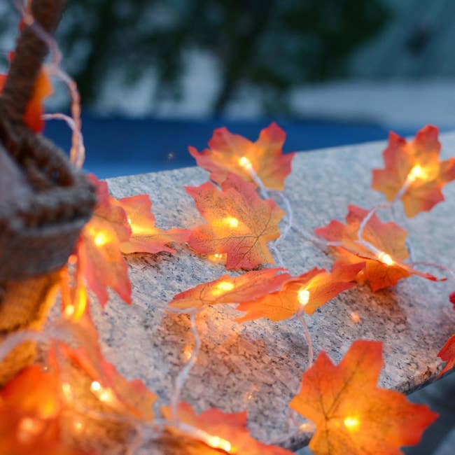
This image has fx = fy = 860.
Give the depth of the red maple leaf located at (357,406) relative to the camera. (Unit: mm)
459 millimeters
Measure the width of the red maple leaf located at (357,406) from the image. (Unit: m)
0.070 meters
